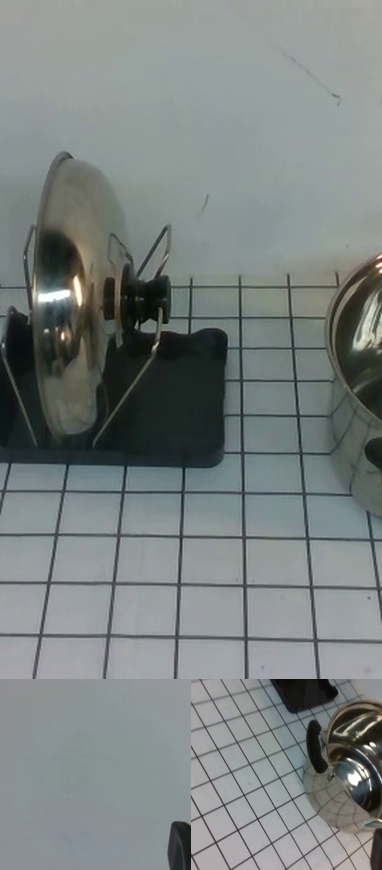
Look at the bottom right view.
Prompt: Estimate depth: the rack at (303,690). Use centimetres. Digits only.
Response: 57.2

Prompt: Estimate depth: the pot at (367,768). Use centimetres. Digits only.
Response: 51.6

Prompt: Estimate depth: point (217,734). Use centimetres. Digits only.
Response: 47.2

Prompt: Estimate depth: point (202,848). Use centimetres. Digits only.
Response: 39.7

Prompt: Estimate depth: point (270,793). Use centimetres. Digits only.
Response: 46.7

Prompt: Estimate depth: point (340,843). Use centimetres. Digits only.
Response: 47.8

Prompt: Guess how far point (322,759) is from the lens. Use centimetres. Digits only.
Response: 35.0

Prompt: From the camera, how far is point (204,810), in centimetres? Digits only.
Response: 41.8

